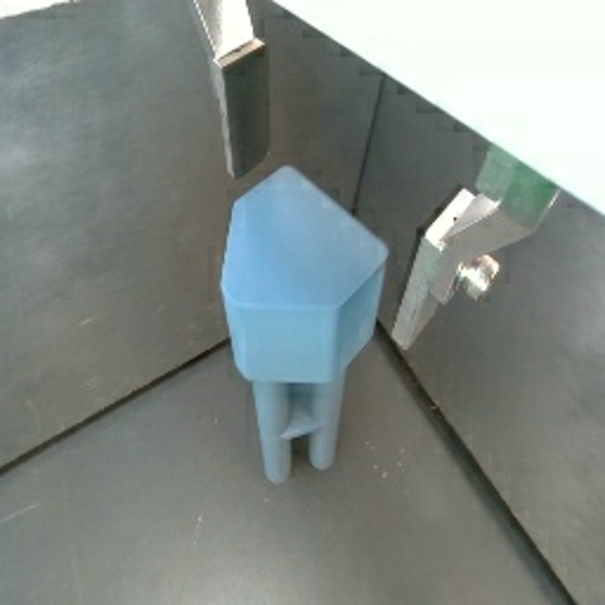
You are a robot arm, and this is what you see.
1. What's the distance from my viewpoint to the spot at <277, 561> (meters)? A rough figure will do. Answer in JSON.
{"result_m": 0.23}
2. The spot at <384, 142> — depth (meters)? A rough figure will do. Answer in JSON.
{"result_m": 0.32}
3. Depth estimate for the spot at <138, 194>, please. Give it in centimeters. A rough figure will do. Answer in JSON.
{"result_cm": 27}
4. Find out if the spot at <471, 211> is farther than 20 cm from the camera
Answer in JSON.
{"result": false}
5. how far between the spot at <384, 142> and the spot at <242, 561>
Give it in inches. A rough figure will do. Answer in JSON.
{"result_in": 11}
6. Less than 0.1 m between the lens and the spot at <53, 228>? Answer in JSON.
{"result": false}
